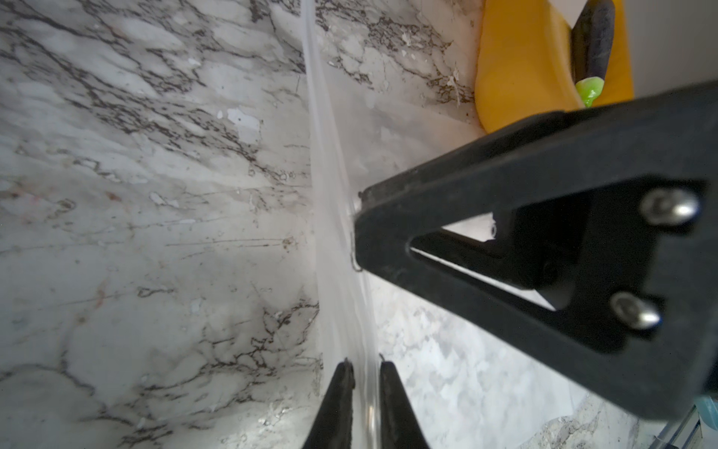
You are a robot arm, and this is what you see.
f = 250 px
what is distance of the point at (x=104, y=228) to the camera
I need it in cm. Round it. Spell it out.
Ten centimetres.

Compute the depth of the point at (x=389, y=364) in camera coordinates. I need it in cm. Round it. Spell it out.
Nine centimetres.

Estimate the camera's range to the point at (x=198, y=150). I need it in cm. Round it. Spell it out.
Eleven centimetres.

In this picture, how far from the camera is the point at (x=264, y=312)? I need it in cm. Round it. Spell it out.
Twelve centimetres.

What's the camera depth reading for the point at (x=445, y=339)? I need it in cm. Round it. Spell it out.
Eighteen centimetres.

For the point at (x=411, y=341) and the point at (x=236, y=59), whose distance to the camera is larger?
The point at (x=411, y=341).

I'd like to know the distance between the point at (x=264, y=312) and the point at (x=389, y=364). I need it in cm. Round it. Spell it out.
Six centimetres.

